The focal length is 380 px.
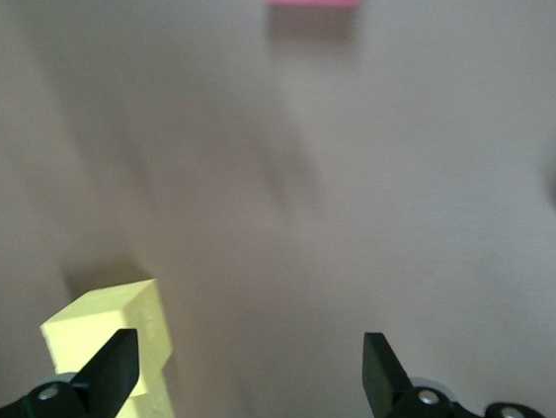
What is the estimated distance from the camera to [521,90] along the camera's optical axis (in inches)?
9.56

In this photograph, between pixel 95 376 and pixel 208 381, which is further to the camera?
pixel 208 381

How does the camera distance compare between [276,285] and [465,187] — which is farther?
[276,285]

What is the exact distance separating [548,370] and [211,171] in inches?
11.05

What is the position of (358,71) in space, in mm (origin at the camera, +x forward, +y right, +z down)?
(254, 54, -91)

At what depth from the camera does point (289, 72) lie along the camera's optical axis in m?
0.26

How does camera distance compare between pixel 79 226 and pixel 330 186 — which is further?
pixel 79 226

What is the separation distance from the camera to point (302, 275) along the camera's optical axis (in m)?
0.28

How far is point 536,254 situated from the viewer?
0.26m

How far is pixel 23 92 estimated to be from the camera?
0.29m

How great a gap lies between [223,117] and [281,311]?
0.15m

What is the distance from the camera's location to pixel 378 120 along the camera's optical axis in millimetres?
258

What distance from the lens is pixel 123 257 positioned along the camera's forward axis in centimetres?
30.1

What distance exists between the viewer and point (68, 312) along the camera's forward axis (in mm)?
266

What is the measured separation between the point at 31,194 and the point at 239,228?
17.1 cm

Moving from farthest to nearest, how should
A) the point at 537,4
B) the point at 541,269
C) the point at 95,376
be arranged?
the point at 541,269 → the point at 537,4 → the point at 95,376

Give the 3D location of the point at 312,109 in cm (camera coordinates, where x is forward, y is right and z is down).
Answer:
(26.2, 2.4, -6.8)

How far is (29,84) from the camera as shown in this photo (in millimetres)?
285

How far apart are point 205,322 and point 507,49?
284 mm

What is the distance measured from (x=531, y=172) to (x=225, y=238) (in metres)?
0.21

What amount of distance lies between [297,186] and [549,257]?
17.8cm

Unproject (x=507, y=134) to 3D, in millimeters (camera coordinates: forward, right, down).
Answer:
(249, 150, -48)

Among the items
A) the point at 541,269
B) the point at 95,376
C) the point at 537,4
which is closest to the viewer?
the point at 95,376
